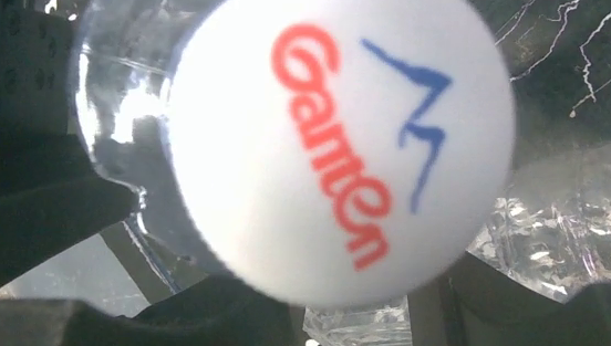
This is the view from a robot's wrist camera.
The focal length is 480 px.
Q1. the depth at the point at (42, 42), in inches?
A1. Close to 5.4 in.

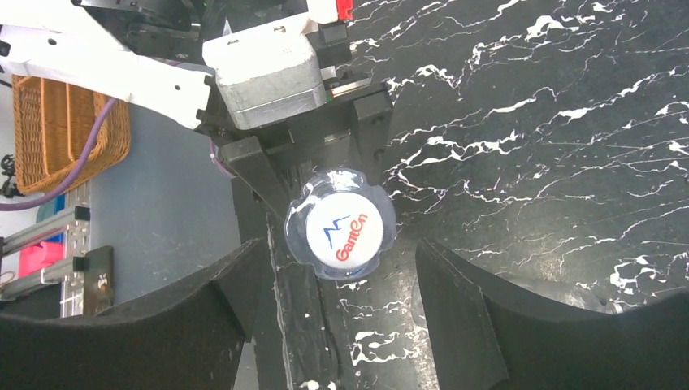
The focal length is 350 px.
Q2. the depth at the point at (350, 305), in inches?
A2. Close to 18.6 in.

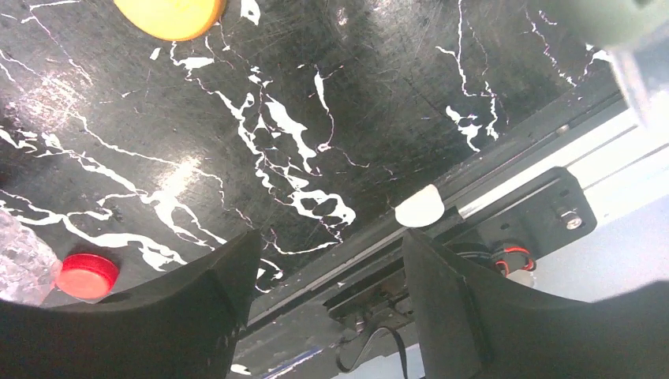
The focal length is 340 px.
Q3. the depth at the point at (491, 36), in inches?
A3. Close to 6.0 in.

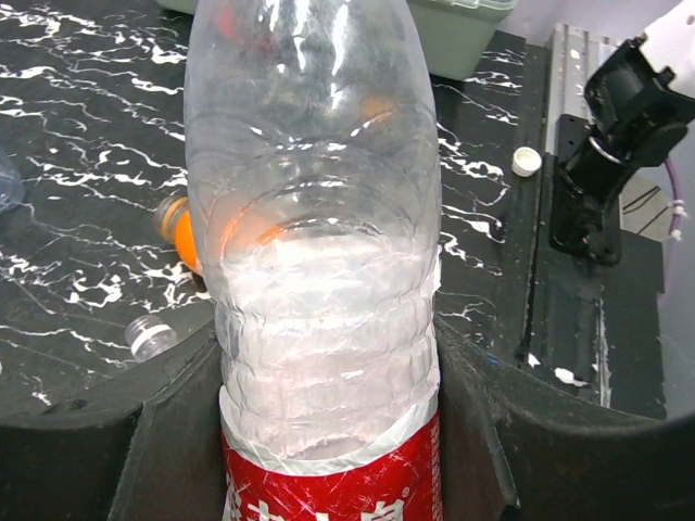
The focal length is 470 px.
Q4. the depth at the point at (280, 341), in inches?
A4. Close to 3.6 in.

